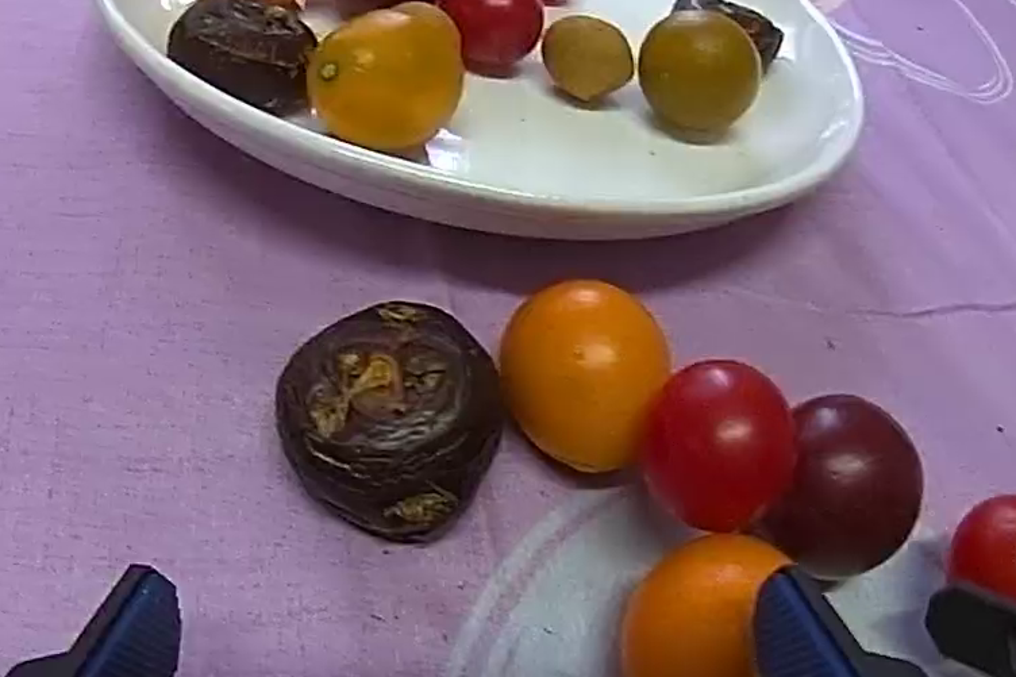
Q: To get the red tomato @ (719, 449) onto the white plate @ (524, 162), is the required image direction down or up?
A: Up.
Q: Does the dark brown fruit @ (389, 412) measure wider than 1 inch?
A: Yes.
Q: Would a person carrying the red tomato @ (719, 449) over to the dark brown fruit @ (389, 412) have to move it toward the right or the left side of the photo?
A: Left.
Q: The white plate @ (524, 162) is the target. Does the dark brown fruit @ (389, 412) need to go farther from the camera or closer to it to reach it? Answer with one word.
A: Farther.
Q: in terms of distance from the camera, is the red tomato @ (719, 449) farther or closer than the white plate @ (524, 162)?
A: Closer.
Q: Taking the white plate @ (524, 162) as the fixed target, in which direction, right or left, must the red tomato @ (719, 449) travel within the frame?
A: Left.
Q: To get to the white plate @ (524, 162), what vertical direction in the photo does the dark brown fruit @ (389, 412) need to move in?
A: Up.
